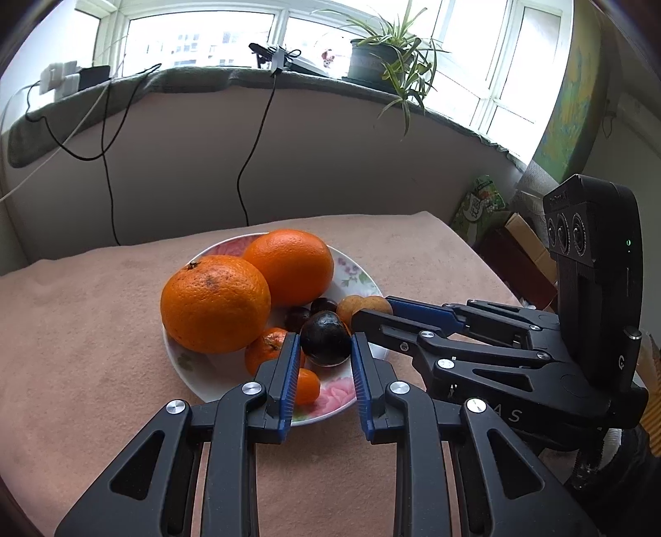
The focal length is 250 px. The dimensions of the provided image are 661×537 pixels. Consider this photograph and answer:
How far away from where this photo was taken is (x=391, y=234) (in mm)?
353

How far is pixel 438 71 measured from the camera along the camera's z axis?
1072 mm

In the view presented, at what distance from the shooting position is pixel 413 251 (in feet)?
1.097

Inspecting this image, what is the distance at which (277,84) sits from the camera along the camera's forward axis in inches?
11.64

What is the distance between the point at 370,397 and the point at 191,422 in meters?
0.058

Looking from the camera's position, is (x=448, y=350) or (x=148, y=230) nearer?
(x=448, y=350)

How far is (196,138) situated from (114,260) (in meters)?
0.209

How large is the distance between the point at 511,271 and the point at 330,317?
2.567ft

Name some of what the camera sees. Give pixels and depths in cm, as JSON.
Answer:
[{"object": "dark round fruit", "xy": [326, 338], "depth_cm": 10.9}]

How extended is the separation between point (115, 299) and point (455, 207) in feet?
2.823

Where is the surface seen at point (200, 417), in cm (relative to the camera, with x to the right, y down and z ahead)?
(-3.9, 4.5, 6.4)

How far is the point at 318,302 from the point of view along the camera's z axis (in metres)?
0.207

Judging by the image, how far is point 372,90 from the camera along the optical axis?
36.6 centimetres

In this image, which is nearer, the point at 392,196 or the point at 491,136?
the point at 392,196

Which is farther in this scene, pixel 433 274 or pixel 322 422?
pixel 433 274

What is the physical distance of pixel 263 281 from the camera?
0.156 metres

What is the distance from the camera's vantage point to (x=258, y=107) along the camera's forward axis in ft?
1.019

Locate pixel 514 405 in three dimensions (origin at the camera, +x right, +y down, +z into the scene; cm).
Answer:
(6.5, 4.5, 6.0)
